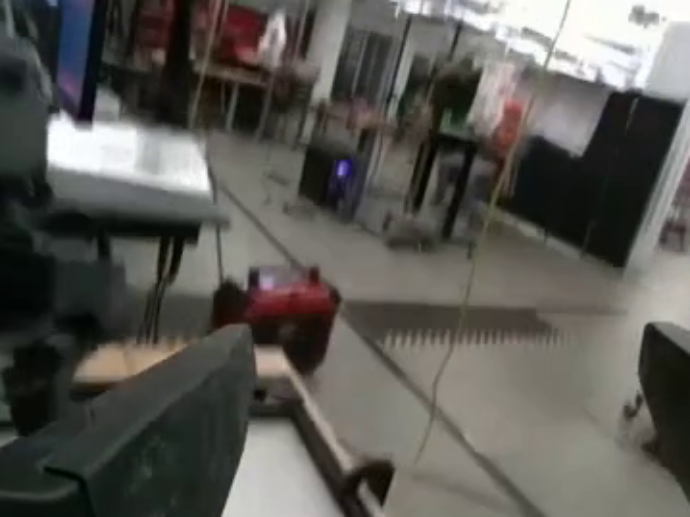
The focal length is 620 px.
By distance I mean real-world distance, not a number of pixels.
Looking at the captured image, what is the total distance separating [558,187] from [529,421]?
3259 mm

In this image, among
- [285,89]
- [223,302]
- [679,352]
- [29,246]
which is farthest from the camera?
[285,89]

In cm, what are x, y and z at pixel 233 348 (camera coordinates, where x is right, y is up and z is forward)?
(-1.7, -1.4, 10.0)

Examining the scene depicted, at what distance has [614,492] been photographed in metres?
2.272

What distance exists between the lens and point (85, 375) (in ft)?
2.354

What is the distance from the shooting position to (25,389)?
1.270 feet

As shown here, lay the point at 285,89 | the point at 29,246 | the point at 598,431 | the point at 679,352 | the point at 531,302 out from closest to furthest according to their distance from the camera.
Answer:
the point at 679,352, the point at 29,246, the point at 598,431, the point at 531,302, the point at 285,89

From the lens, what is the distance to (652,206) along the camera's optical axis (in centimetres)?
500.4

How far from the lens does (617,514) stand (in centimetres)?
216.5

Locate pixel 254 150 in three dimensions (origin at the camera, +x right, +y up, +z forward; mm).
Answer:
(-753, 911, 5362)

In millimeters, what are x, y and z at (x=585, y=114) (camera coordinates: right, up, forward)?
(2028, 1213, 5137)

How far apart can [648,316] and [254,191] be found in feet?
9.961

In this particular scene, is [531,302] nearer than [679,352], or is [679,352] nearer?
[679,352]

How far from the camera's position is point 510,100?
4892 mm

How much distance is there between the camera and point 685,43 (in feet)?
15.122

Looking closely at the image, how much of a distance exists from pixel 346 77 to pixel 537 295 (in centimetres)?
230.8

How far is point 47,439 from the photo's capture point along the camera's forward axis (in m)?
0.071

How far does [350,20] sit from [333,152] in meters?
1.132

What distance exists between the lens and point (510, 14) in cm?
470.4

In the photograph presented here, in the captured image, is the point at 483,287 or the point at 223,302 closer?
the point at 223,302

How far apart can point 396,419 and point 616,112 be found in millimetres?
3802

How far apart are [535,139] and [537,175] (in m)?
0.322

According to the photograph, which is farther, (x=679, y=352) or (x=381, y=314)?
(x=381, y=314)
